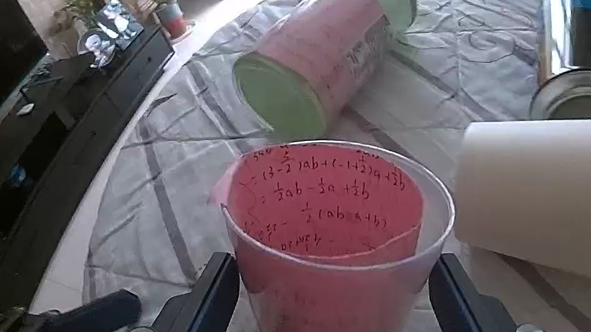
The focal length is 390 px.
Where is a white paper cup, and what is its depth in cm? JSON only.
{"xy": [571, 202], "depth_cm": 11.3}
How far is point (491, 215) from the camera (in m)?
0.135
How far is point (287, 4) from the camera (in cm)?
37.2
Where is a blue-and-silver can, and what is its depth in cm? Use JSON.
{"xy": [586, 61], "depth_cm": 15.0}
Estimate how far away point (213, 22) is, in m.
2.134
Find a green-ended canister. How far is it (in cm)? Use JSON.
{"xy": [320, 73], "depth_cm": 20.2}
